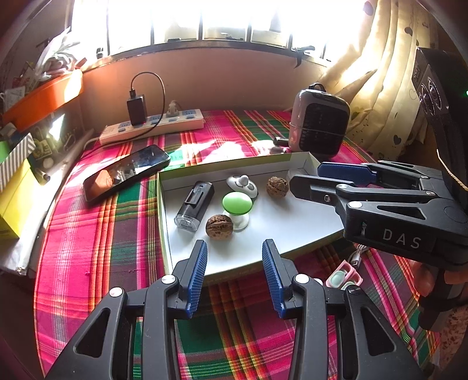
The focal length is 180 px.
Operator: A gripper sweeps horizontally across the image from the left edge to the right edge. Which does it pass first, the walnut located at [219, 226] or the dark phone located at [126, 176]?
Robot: The dark phone
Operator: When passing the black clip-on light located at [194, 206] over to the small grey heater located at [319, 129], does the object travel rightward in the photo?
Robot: Yes
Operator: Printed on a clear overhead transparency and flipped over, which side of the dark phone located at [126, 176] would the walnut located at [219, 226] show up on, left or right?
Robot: Left
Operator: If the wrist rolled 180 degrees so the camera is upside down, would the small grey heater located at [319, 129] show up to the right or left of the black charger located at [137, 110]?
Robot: Left
